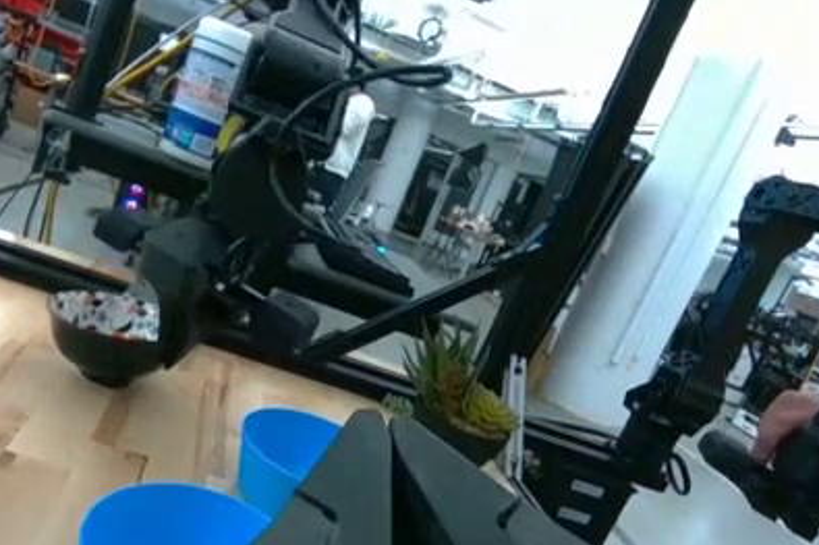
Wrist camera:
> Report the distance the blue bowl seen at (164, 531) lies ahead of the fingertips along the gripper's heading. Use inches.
10
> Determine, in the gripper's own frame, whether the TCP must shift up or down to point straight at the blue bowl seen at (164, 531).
down
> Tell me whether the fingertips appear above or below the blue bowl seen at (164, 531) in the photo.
above
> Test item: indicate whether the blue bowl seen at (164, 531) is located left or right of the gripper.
left
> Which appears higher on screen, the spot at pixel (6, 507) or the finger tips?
the finger tips
